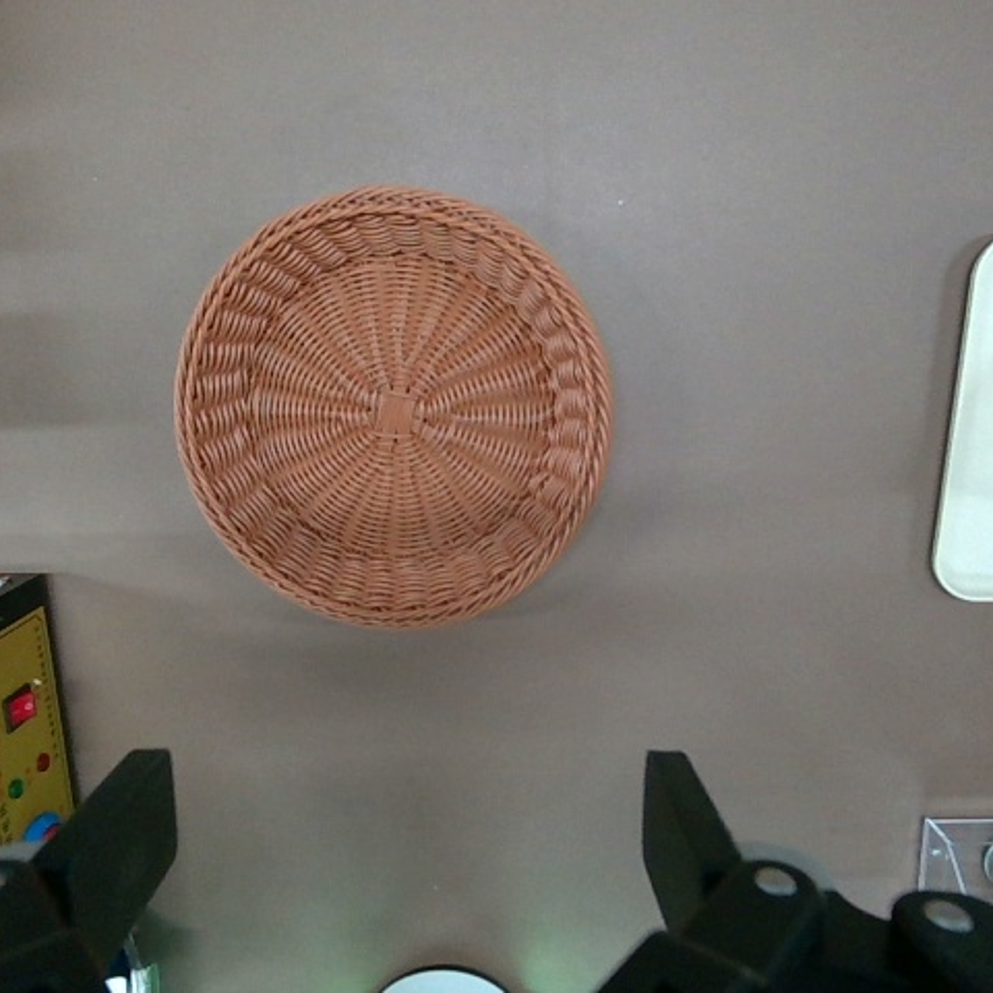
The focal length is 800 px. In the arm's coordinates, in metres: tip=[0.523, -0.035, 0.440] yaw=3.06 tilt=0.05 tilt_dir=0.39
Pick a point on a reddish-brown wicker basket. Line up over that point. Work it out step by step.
Reddish-brown wicker basket: at (394, 392)
Going straight down, the gripper lands at: (483, 467)
Offset right in the picture ≈ -0.064 m
Offset up in the picture ≈ 0.055 m
Picture right, in the arm's axes = (cos(yaw), sin(yaw)) = (cos(3.06), sin(3.06)) = (-0.997, 0.082)
Picture up, in the arm's axes = (-sin(yaw), cos(yaw)) = (-0.082, -0.997)
Move = offset right × picture right + offset up × picture up = -0.064 × (-0.997, 0.082) + 0.055 × (-0.082, -0.997) = (0.059, -0.060) m
New position = tip + move = (0.523, -0.035) + (0.059, -0.060) = (0.582, -0.095) m
Length of the move = √(0.059² + (-0.060)²) = 0.084 m
Already lined up (within 0.02 m)? 0.084 ≥ 0.02, so no
